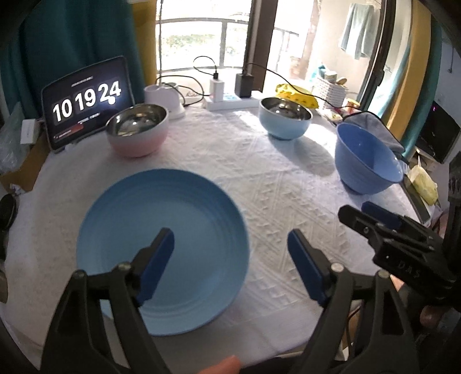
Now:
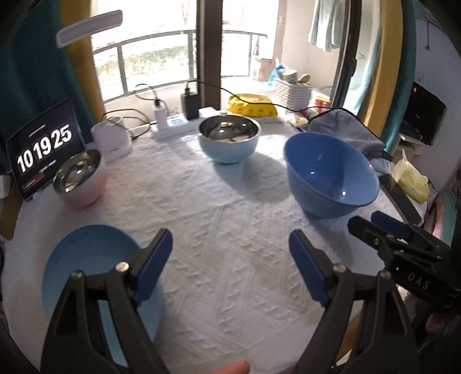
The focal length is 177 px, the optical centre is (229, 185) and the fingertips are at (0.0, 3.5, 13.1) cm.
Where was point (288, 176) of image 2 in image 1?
[339, 154]
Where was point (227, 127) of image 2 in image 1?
[283, 108]
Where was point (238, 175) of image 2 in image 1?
[291, 150]
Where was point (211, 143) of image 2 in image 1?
[276, 116]
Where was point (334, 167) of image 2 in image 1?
[367, 156]
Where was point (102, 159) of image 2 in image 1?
[167, 114]
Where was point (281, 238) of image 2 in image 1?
[331, 204]
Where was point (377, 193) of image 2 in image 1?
[402, 177]
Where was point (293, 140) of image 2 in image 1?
[341, 127]
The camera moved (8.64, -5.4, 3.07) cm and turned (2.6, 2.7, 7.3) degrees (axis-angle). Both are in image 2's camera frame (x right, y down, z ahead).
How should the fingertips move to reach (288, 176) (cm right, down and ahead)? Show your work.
In image 1: (339, 154)
Lens distortion: too large to triangulate
Depth by eye ~ 24.3 cm
Right of the camera ~ 8.6 cm
Down from the camera ~ -1.3 cm
Offset = (right, down, depth) - fingertips = (8.6, -1.3, 24.3) - (0.0, 3.5, 13.1) = (8.6, -4.8, 11.2) cm
Would the fingertips close on that exact spot? no
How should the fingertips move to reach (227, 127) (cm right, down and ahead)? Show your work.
In image 1: (283, 108)
Lens distortion: too large to triangulate
Depth by eye ~ 35.1 cm
Right of the camera ~ -0.3 cm
Down from the camera ~ -12.1 cm
Offset = (right, down, depth) - fingertips = (-0.3, -12.1, 35.1) - (0.0, 3.5, 13.1) = (-0.3, -15.6, 22.0) cm
Would the fingertips close on that exact spot? no
